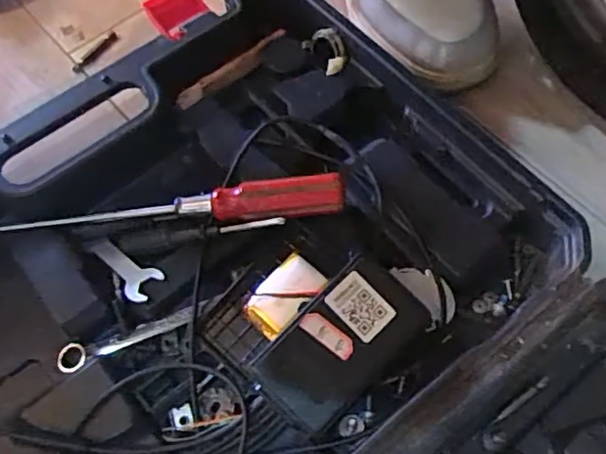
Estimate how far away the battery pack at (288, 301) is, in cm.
37.8
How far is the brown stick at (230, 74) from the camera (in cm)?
48.4
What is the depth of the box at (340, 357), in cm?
35.5
